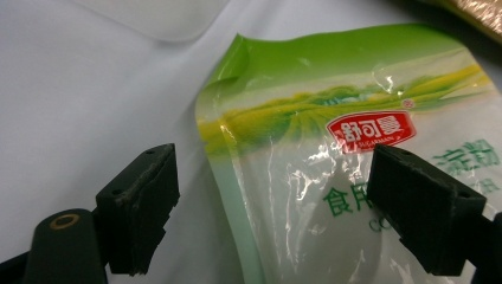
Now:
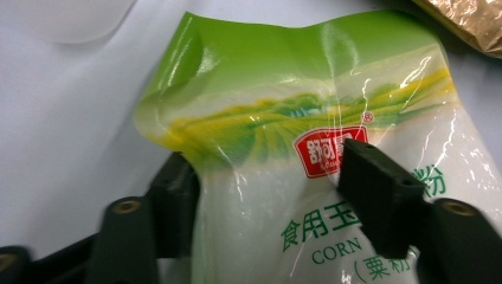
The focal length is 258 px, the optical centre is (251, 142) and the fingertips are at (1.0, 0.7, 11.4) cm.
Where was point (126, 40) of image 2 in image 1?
[210, 42]
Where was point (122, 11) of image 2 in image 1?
[210, 17]
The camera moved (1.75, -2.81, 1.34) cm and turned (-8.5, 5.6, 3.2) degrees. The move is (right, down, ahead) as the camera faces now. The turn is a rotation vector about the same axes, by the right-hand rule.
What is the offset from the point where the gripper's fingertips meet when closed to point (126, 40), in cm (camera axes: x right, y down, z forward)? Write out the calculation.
Same point in image 1: (210, 42)
Lens distortion: small
With the camera's turn undone = (210, 42) rotated by (8.5, -5.6, -3.2) degrees = (172, -5)
Parallax in x = 172 - 126 = 46 px
Pixels from centre = 172 - 251 = -79 px
Depth = (focal length × move right - pixels from centre × move ahead) / parallax = (258 × 1.75 - (-79) × 1.34) / 46 = (451.5 - (-105.86)) / 46 = 557.36 / 46 = 12.1 cm
Right of the camera = (x - centre x) × depth / focal length = (126 - 251) × 12.1 / 258 = -5.9 cm
Down from the camera = (y - centre y) × depth / focal length = (40 - 142) × 12.1 / 258 = -4.8 cm
From the fingertips = (right, down, depth) - fingertips = (-5.9, -4.8, 12.1) - (1.0, 0.7, 11.4) = (-6.9, -5.5, 0.7) cm
Is that point where the fingertips would close? no
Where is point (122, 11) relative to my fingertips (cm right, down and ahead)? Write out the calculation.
Same point in image 1: (210, 17)
Lens distortion: small
With the camera's turn undone = (210, 17) rotated by (8.5, -5.6, -3.2) degrees = (170, -34)
Parallax in x = 170 - 122 = 48 px
Pixels from centre = 170 - 251 = -81 px
Depth = (focal length × move right - pixels from centre × move ahead) / parallax = (258 × 1.75 - (-81) × 1.34) / 48 = (451.5 - (-108.54)) / 48 = 560.04 / 48 = 11.7 cm
Right of the camera = (x - centre x) × depth / focal length = (122 - 251) × 11.7 / 258 = -5.8 cm
Down from the camera = (y - centre y) × depth / focal length = (11 - 142) × 11.7 / 258 = -5.9 cm
From the fingertips = (right, down, depth) - fingertips = (-5.8, -5.9, 11.7) - (1.0, 0.7, 11.4) = (-6.8, -6.6, 0.3) cm
Is that point where the fingertips would close? no
